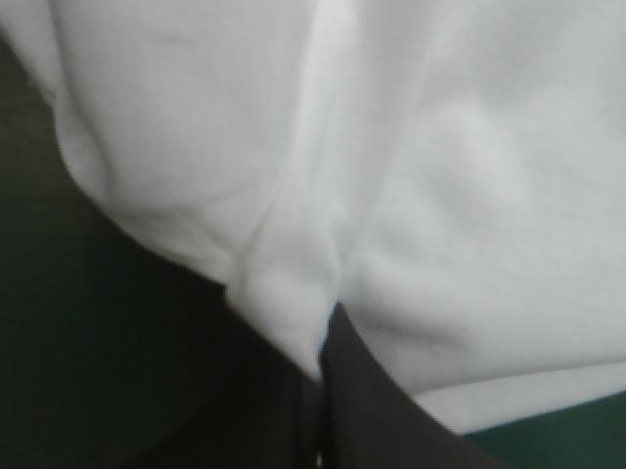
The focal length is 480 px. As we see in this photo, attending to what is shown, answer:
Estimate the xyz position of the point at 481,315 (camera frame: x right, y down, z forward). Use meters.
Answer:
(0.037, 0.023, 0.105)

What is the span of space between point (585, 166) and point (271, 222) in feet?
0.24

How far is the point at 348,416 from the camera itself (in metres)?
0.07

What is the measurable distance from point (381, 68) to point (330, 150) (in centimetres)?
2.0

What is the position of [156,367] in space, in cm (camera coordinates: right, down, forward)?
(-3.6, 3.7, 11.5)

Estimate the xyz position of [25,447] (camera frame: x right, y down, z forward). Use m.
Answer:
(-0.071, 0.059, 0.122)

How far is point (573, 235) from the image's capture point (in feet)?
0.36

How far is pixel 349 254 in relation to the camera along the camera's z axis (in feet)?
0.35

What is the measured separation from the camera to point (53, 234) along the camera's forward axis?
10.3cm

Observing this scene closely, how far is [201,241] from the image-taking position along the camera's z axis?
101mm

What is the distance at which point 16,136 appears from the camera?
0.10m

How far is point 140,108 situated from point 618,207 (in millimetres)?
106

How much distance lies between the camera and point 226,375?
0.381 ft

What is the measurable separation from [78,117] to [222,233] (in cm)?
3.6

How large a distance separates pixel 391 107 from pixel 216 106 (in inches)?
1.45

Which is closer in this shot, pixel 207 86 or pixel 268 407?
pixel 268 407

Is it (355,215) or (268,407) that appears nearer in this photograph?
(268,407)

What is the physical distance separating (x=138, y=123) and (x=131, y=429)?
0.254 ft

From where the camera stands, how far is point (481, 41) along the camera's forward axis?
0.10m

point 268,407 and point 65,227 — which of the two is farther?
point 65,227

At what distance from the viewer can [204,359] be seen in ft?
0.38
